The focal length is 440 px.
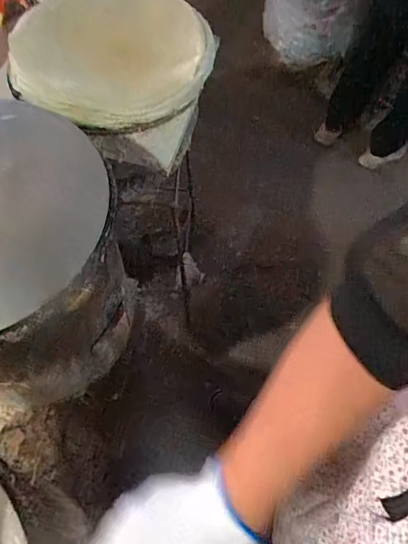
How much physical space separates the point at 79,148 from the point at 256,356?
1.003m

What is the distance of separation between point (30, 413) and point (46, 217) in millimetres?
432

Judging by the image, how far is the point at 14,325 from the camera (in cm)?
48.7

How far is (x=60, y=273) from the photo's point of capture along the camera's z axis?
511 mm

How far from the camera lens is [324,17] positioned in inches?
77.23

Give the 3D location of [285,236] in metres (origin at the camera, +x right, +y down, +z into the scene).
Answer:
(0.299, -0.131, 1.612)

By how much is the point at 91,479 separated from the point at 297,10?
1.909 m

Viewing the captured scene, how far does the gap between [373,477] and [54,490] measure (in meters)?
0.522

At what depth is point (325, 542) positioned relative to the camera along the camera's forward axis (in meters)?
0.517

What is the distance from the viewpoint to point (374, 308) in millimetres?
315

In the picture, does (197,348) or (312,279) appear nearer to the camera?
(197,348)

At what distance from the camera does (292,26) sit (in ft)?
6.408

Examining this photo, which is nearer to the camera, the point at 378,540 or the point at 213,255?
the point at 378,540

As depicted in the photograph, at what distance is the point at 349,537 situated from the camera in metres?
0.453

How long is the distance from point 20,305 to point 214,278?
1.162 m

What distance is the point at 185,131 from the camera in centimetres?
90.5

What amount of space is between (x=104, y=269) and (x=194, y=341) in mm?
942

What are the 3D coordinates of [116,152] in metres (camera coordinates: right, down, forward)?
(-0.161, -0.220, 0.806)

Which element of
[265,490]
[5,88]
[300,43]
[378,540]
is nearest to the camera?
[265,490]

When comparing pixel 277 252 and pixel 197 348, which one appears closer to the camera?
pixel 197 348

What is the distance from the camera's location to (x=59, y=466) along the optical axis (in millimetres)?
816

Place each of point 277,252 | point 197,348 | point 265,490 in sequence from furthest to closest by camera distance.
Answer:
point 277,252 > point 197,348 > point 265,490

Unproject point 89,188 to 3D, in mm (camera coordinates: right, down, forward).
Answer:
(-151, -110, 581)
